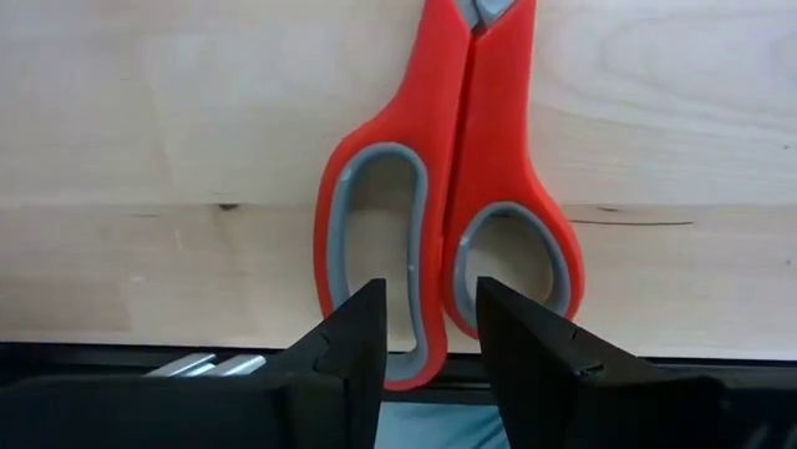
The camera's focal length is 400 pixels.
What's the lateral misalignment of the red-handled scissors at <486, 187> relative to the jaws? Use a full sentence.
=> The sideways correction needed to align the end effector with the red-handled scissors at <486, 187> is 1.2cm right.
Find the gripper-frame vertical offset from the pointing axis to the red-handled scissors at <486, 187>. Use a full sentence.
=> In the gripper frame, the vertical correction needed to align with the red-handled scissors at <486, 187> is 2.9cm up.
Robot, how far forward along the tool axis is the red-handled scissors at <486, 187> from your fingertips? Use a full sentence.
=> Along the gripper's pointing direction, the red-handled scissors at <486, 187> lie ahead of the fingertips by 0.5cm.
